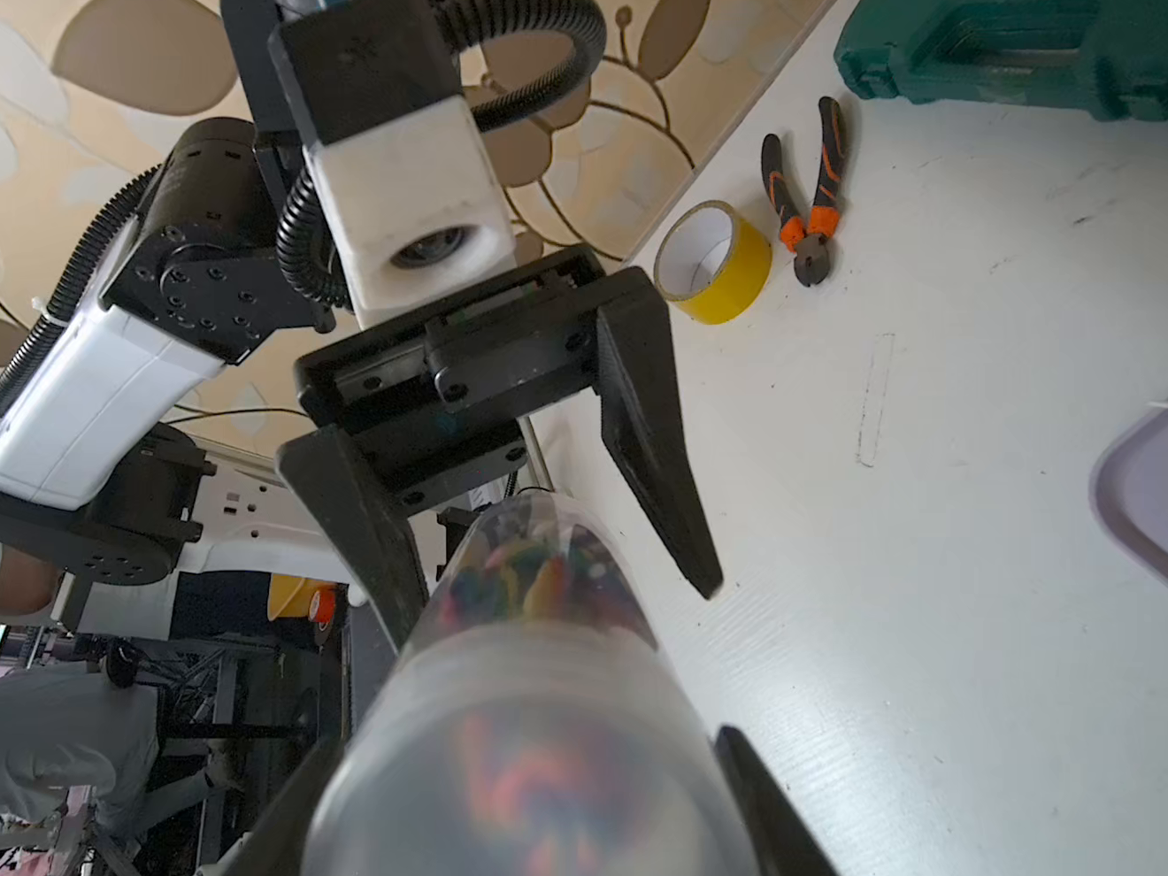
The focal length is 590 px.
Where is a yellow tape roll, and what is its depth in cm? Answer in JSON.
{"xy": [714, 251], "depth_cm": 52.9}
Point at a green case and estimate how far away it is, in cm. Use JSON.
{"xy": [1115, 15], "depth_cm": 30.6}
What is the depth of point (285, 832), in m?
0.070
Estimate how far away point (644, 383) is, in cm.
16.2
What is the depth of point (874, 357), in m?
0.411
